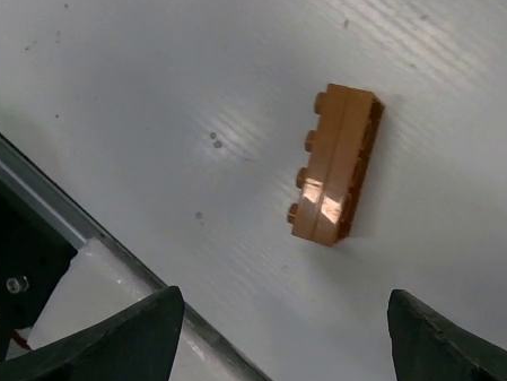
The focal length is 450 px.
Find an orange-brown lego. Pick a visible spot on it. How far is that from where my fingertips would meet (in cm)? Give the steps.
Where the fingertips would meet: pixel (282, 300), depth ≈ 14.9 cm
Orange-brown lego: pixel (339, 145), depth ≈ 17.8 cm
Ahead = object depth − fingertip depth = 17.8 − 14.9 = 2.9 cm
Right of the fingertips ≈ 2.1 cm
Down from the fingertips ≈ -5.8 cm
Total distance = √(ahead² + right² + down²) = √(2.9² + 2.1² + (-5.8)²) = 6.8 cm
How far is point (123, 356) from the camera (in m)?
0.10
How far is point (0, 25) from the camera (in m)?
0.26
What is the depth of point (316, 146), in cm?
18.1
